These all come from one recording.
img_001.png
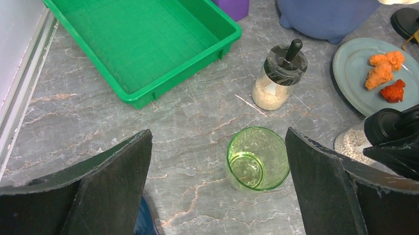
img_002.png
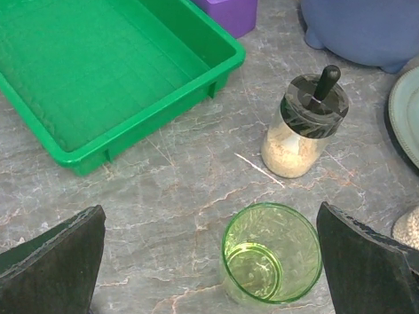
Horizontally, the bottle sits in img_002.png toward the right.
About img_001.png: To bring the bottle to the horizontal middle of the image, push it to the left.
